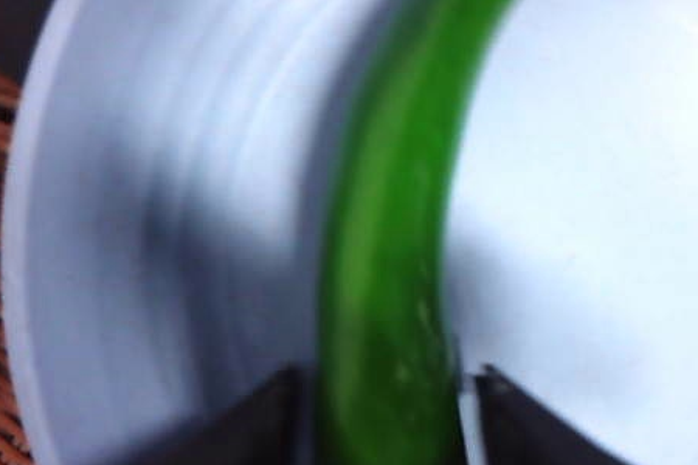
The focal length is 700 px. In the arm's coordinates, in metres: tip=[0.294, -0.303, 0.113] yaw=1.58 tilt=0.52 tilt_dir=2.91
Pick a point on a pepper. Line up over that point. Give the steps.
Pepper: pixel (393, 326)
Spot straight below the gripper: (388, 389)
Gap right in the picture ~ -0.001 m
Gap up in the picture ~ 0.011 m
Picture right, in the arm's axes = (cos(yaw), sin(yaw)) = (cos(1.58), sin(1.58)) = (-0.009, 1.000)
Picture up, in the arm's axes = (-sin(yaw), cos(yaw)) = (-1.000, -0.009)
Move = gap right * picture right + gap up * picture up = -0.001 * (-0.009, 1.000) + 0.011 * (-1.000, -0.009) = (-0.011, -0.001) m
New position = tip + move = (0.294, -0.303) + (-0.011, -0.001) = (0.283, -0.304) m
Distance to move = sqrt((-0.011)**2 + (-0.001)**2) = 0.011 m
Already lined up (within 0.02 m)? 0.011 < 0.02, so yes
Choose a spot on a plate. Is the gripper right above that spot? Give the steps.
Plate: pixel (658, 262)
Spot straight below the gripper: (388, 389)
Gap right in the picture ~ 0.080 m
Gap up in the picture ~ 0.030 m
Picture right, in the arm's axes = (cos(yaw), sin(yaw)) = (cos(1.58), sin(1.58)) = (-0.009, 1.000)
Picture up, in the arm's axes = (-sin(yaw), cos(yaw)) = (-1.000, -0.009)
Move = gap right * picture right + gap up * picture up = 0.080 * (-0.009, 1.000) + 0.030 * (-1.000, -0.009) = (-0.031, 0.080) m
New position = tip + move = (0.294, -0.303) + (-0.031, 0.080) = (0.263, -0.223) m
Distance to move = sqrt((-0.031)**2 + 0.080**2) = 0.086 m
Lined up (within 0.02 m)? 0.086 >= 0.02, so no
